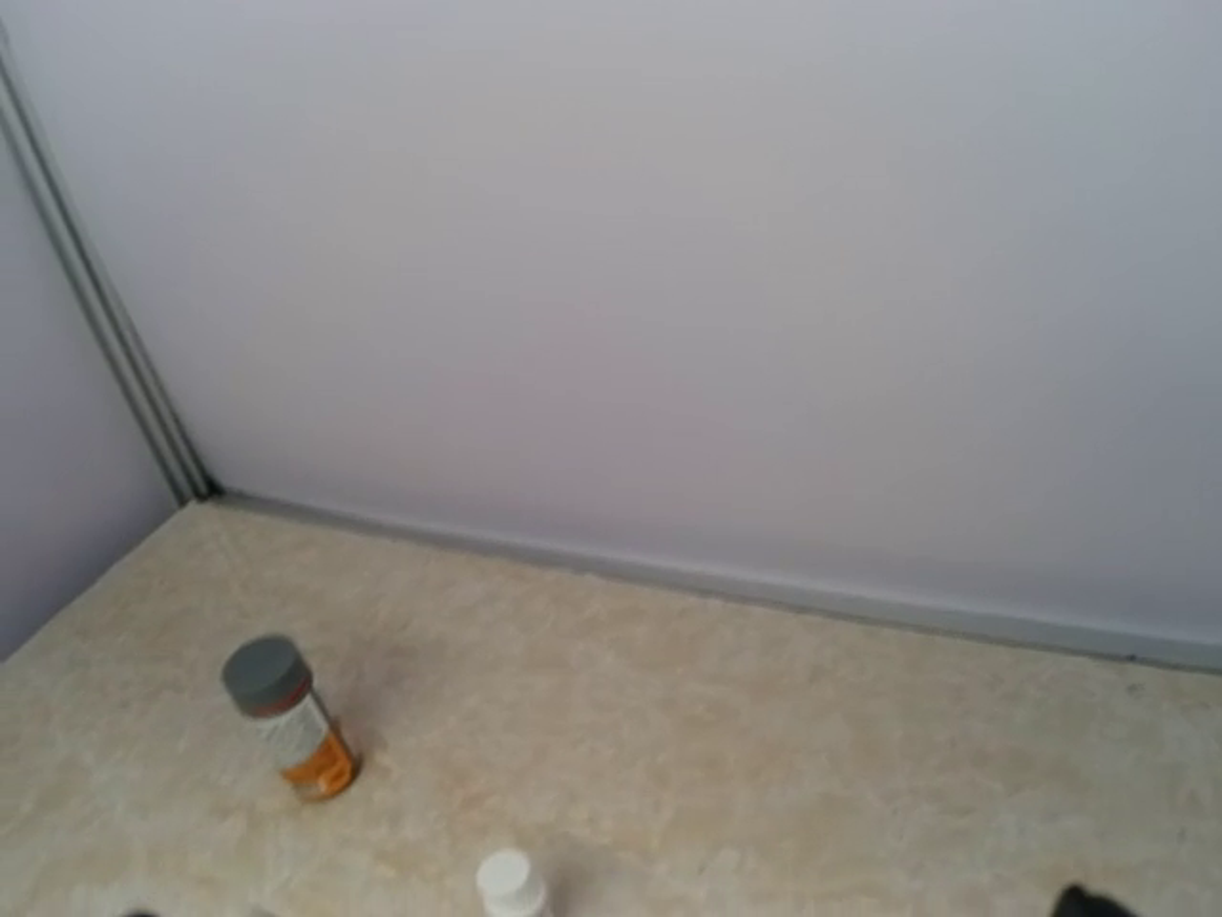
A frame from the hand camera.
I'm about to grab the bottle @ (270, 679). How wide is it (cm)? approximately 4.2 cm
